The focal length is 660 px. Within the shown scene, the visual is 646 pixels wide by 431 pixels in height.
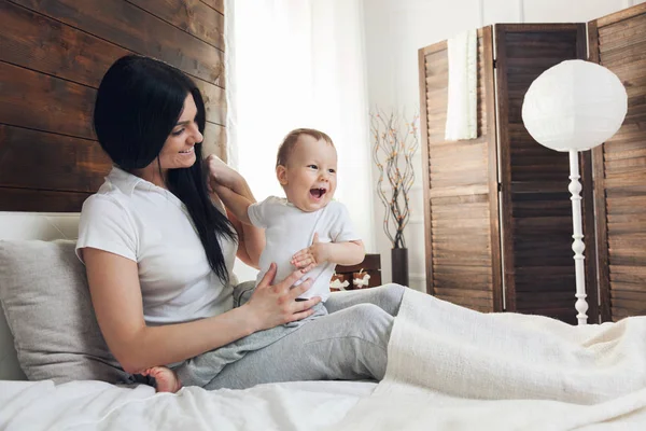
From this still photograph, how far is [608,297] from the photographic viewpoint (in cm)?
372

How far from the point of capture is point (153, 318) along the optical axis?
1.51 meters

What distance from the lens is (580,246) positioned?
11.8ft

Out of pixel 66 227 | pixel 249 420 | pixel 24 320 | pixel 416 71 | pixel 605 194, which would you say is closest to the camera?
pixel 249 420

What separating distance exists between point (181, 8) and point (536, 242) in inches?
97.4

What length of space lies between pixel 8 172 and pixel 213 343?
0.78m

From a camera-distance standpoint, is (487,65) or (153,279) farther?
(487,65)

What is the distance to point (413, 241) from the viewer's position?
4992 millimetres

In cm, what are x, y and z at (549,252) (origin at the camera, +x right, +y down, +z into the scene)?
(136, 22, 393)

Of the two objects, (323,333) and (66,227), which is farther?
(66,227)

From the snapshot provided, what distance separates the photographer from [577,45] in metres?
3.92

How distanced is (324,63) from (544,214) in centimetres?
182

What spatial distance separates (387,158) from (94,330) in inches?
147

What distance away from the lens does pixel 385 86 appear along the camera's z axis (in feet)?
16.8

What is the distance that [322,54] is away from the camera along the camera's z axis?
460 cm

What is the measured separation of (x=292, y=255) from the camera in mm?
1599

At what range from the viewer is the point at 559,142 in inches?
138

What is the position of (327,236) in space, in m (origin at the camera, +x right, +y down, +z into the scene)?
(0.01, 0.05, 1.65)

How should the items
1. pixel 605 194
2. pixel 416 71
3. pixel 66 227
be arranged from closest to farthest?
pixel 66 227
pixel 605 194
pixel 416 71

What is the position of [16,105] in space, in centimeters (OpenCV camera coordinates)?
(-82, -30, 176)

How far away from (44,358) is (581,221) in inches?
128

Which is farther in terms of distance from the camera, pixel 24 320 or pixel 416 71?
pixel 416 71

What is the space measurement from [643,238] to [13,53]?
3155 millimetres
